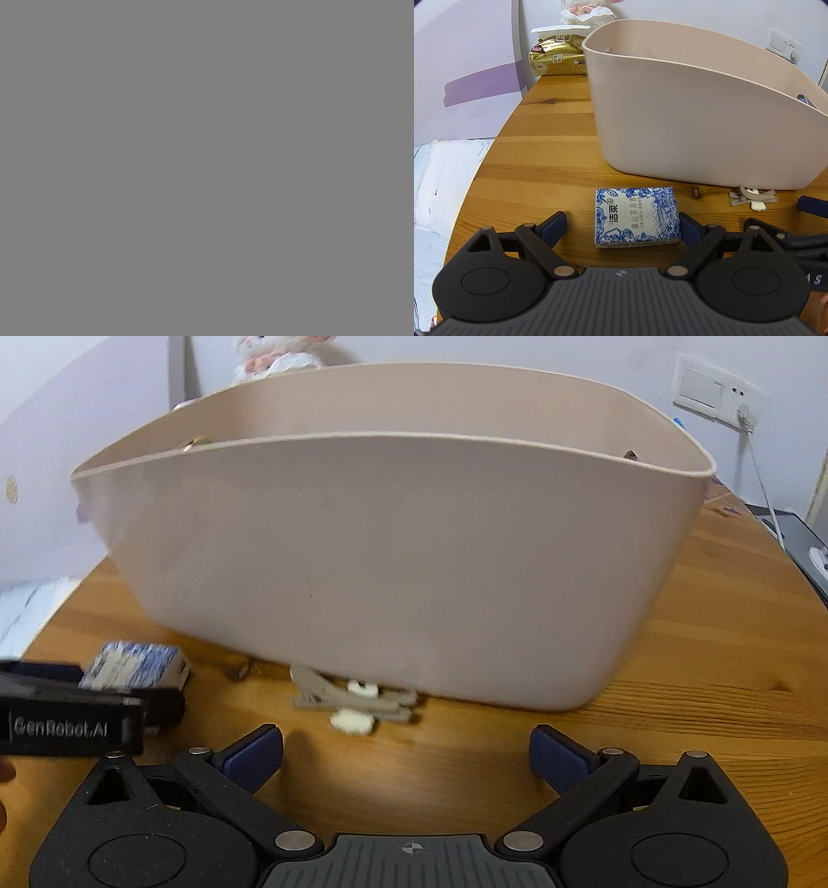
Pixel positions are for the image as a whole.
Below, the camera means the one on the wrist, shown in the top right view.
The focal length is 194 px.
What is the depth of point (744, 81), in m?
0.081
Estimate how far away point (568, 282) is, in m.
0.053
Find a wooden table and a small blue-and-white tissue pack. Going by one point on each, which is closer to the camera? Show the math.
Wooden table: at (548, 165), depth: about 19.6 cm
Small blue-and-white tissue pack: at (636, 217), depth: about 13.4 cm
Compare the depths: 13.4 < 19.6
Closer: small blue-and-white tissue pack
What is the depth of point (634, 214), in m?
0.134
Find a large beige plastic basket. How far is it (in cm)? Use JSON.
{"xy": [698, 124], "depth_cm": 11.5}
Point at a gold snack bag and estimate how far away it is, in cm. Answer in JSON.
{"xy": [559, 56], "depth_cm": 31.2}
